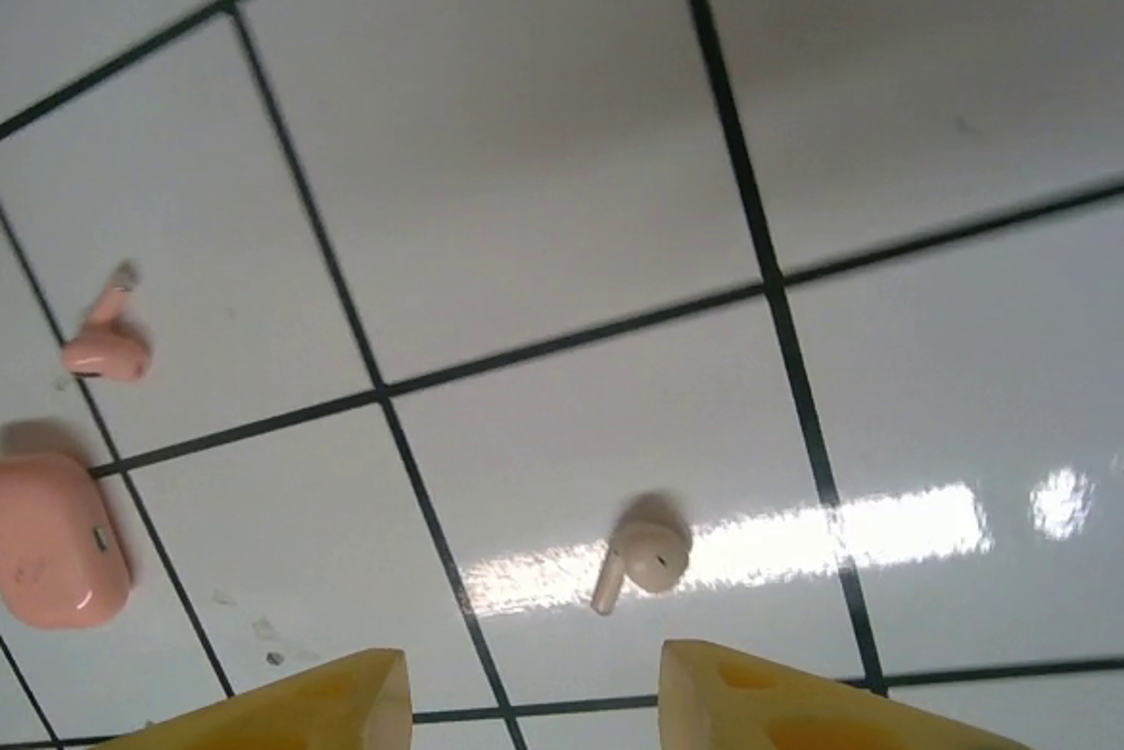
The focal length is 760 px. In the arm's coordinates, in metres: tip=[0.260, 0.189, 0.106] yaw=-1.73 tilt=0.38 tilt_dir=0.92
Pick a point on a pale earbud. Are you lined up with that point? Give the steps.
Pale earbud: pixel (651, 541)
Going straight down, the gripper lands at: (660, 442)
Offset right in the picture ≈ 0.000 m
Offset up in the picture ≈ -0.022 m
Picture right, in the arm's axes = (cos(yaw), sin(yaw)) = (cos(-1.73), sin(-1.73)) = (-0.159, -0.987)
Picture up, in the arm's axes = (-sin(yaw), cos(yaw)) = (0.987, -0.159)
Move = offset right · picture right + offset up · picture up = 0.000 · (-0.159, -0.987) + (-0.022) · (0.987, -0.159) = (-0.022, 0.003) m
New position = tip + move = (0.260, 0.189) + (-0.022, 0.003) = (0.238, 0.192) m
Length of the move = √((-0.022)² + 0.003²) = 0.022 m
Lined up (within 0.02 m)? 0.022 ≥ 0.02, so no
